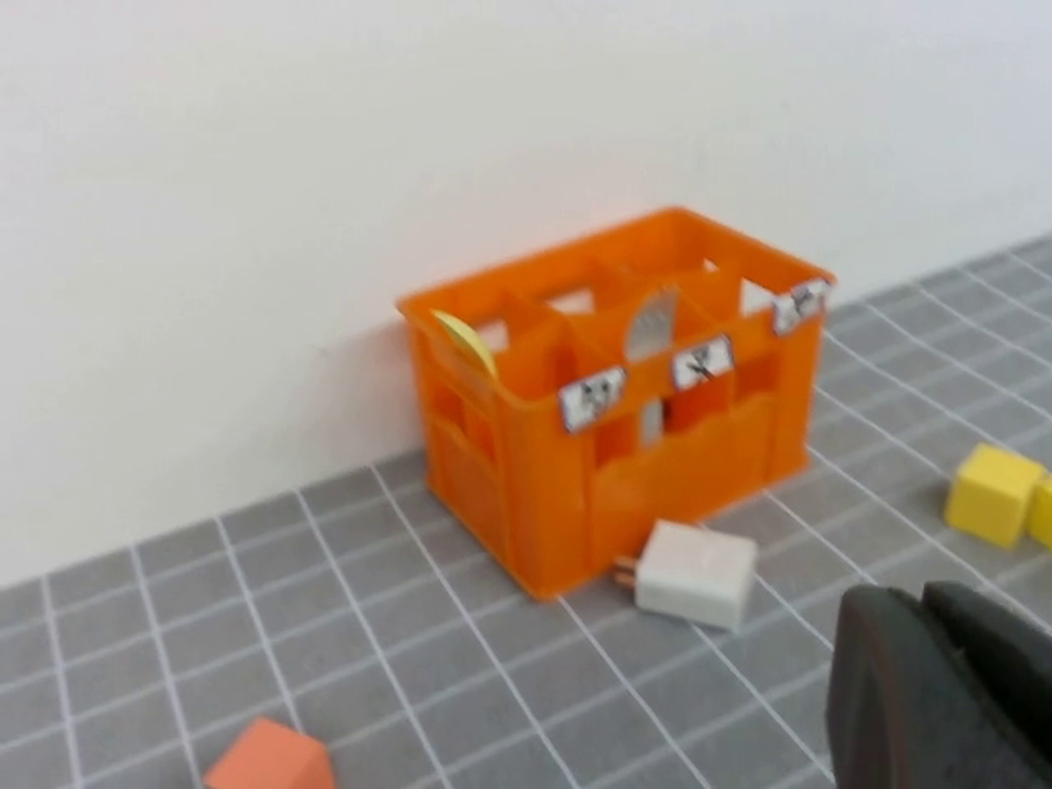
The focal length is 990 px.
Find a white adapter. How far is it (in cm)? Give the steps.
Location: (697, 574)
Edge pixels: (674, 617), (696, 526)
Size in the image = sqrt((696 - 674)^2 + (617 - 526)^2) = 94 px
Physical size ≈ 4.9 cm
Depth = focal length * physical size / size in the image = 990 * 4.9 / 94 = 51.6 cm
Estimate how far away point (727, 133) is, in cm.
64.1
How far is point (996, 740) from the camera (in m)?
0.079
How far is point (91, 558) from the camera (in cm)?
58.9
